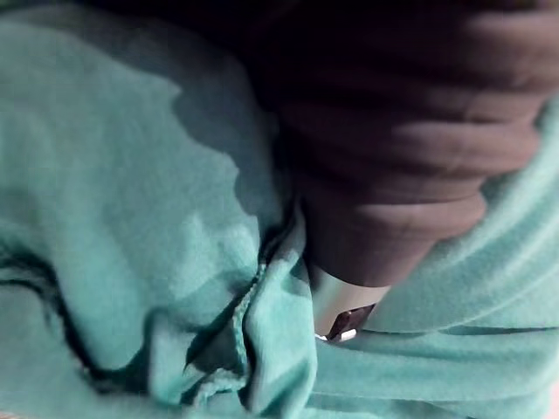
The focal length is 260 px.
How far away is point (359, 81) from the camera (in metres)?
0.062

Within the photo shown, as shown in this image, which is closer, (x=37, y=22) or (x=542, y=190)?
(x=37, y=22)

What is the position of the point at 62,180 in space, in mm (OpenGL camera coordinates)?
(-60, 10, -71)

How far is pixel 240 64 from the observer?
0.223ft

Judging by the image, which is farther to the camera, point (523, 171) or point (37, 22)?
point (523, 171)

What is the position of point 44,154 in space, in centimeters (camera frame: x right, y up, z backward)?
(-6.1, 1.6, -6.6)

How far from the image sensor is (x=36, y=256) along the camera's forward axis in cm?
7.2

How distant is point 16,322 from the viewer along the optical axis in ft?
0.221

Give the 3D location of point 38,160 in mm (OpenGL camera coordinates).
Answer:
(-62, 14, -66)

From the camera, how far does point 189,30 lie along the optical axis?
6.1 centimetres

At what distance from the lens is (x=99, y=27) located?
0.191 feet

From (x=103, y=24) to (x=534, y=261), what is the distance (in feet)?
0.437

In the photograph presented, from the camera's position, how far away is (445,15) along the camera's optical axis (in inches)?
1.68

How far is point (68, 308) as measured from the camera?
7.2 centimetres

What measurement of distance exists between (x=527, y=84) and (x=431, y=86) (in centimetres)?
6.0

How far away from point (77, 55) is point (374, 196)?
83 millimetres

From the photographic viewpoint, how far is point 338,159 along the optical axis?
71mm

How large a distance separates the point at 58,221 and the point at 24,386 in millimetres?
43

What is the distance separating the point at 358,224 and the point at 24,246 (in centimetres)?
9.0

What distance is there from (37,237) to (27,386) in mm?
38
